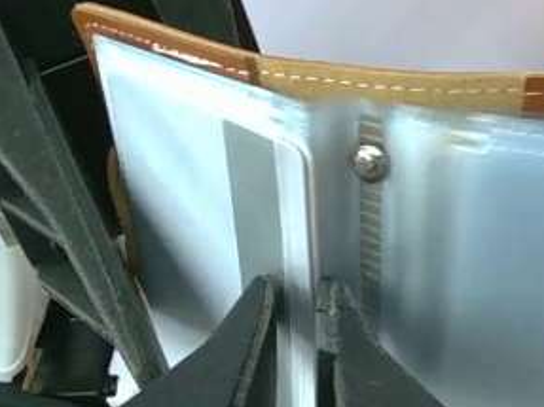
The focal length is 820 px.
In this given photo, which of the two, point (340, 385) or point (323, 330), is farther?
point (323, 330)

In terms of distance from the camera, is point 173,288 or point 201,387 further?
point 173,288

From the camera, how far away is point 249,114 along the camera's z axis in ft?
0.44

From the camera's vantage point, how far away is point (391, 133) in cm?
12.5

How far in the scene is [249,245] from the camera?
15.2 centimetres

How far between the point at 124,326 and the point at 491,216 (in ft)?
0.27

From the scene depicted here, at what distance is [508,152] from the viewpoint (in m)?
0.12

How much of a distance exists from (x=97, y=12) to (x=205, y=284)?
0.06 metres

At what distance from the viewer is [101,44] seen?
0.507 ft

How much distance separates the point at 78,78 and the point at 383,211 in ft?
0.29

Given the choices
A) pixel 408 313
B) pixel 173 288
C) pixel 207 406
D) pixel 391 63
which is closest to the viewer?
pixel 207 406

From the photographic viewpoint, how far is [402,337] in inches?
5.56

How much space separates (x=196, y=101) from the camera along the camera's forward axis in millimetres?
143

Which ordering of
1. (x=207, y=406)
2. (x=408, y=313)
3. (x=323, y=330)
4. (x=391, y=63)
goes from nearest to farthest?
(x=207, y=406) → (x=323, y=330) → (x=408, y=313) → (x=391, y=63)

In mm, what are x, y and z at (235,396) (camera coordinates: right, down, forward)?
(-4, 21, 91)

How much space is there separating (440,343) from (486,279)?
0.054ft

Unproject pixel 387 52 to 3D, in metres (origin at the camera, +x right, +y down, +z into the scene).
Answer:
(0.099, -0.128, 0.683)

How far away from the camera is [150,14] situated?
0.19 meters

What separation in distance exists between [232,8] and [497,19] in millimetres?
523

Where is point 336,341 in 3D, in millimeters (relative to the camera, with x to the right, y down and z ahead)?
(9, 18, 109)

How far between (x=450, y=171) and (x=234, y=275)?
0.05 metres

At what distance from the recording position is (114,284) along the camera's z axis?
6.58 inches
